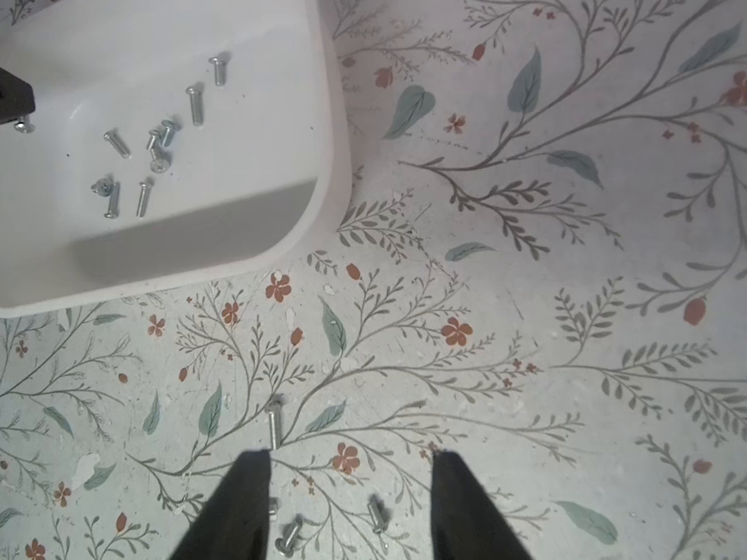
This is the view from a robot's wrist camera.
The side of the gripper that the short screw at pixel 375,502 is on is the right.
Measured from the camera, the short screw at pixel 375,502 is 0.220 metres away.
